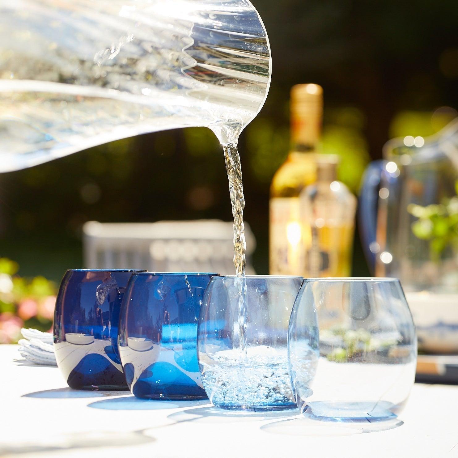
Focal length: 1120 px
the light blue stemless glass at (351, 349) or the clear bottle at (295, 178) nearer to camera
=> the light blue stemless glass
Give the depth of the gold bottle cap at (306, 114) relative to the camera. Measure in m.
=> 1.503 meters
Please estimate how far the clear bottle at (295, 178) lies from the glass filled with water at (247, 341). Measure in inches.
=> 30.2 inches
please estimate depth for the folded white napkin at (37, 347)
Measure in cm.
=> 107.7 centimeters
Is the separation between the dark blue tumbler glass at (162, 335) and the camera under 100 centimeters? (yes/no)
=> yes
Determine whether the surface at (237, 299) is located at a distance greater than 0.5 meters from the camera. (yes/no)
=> yes
